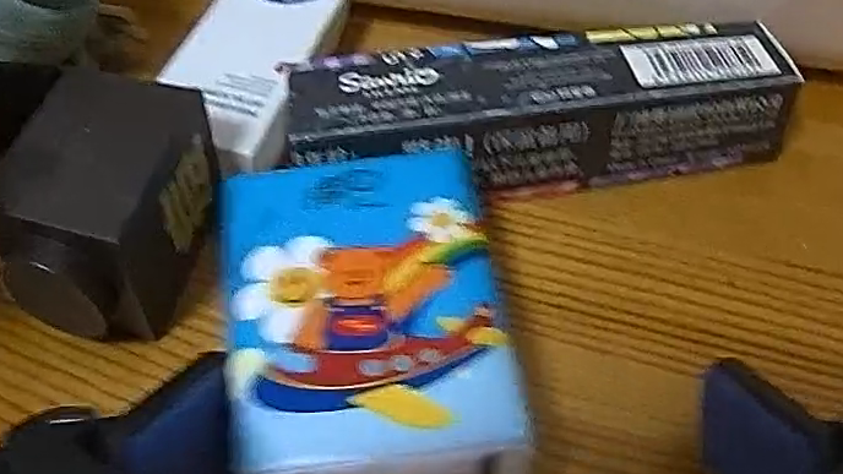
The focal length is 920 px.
Scanning upward from the bottom edge of the image, which of the dark grey block at (107, 203) or the blue cartoon tissue pack do you hit last? Format: JSON -> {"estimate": "the dark grey block"}
If this photo were flipped top-to-bottom, would the dark grey block at (107, 203) appear to the right or left of the blue cartoon tissue pack? Format: JSON -> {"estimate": "left"}
Suppose a tracker confused the two and placed the dark grey block at (107, 203) at the blue cartoon tissue pack's location. In the image, is its error toward the right or left? Format: JSON -> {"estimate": "right"}
